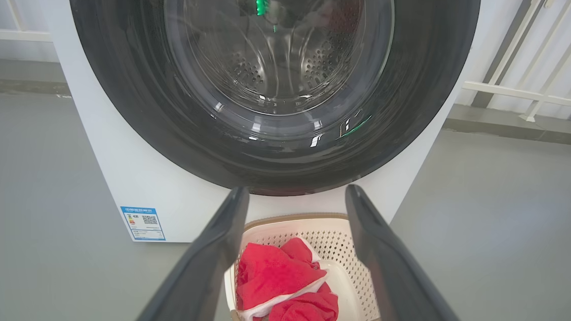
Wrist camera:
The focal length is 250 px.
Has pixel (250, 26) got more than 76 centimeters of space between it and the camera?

No

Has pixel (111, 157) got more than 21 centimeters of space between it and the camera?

Yes

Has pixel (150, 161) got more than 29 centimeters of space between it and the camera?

Yes

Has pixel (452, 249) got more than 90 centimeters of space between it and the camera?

No

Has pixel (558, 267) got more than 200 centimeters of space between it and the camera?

No

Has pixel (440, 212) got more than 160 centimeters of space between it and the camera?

No

